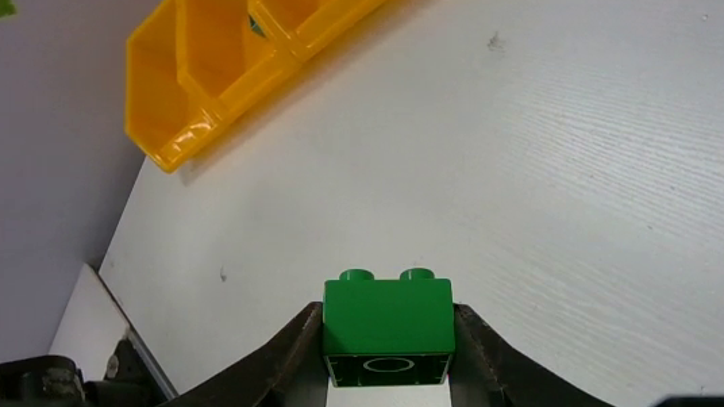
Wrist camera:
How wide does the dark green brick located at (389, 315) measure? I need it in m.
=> That'd be about 0.031 m.
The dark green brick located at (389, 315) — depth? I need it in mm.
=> About 127 mm from the camera.
